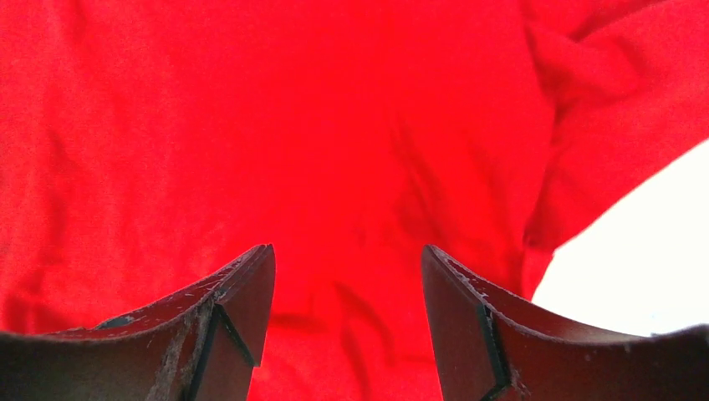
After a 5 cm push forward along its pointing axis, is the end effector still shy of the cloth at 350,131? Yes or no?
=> yes
